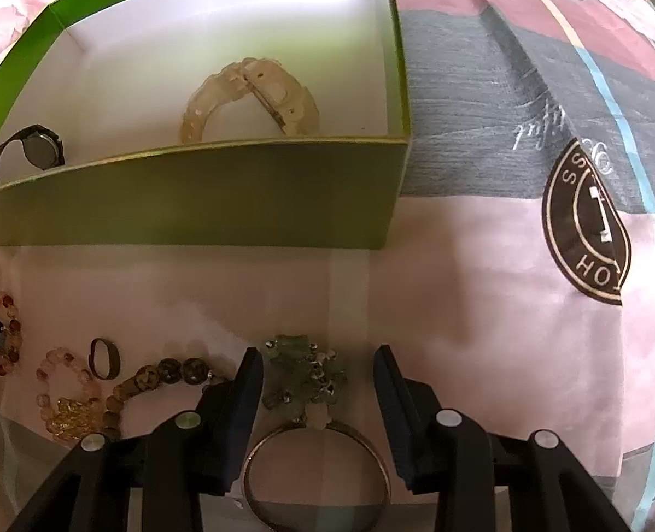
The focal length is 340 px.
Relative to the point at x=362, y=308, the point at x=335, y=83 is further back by 1.3 inches.
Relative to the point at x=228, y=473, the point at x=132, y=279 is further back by 2.9 inches.
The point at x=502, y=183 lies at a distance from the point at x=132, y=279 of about 7.2 inches.
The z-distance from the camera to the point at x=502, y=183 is 5.6 inches.
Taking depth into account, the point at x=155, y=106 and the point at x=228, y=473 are 7.9 inches apart.
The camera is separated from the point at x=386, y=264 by 5.3 inches.
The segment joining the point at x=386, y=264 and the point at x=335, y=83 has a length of 4.1 inches.
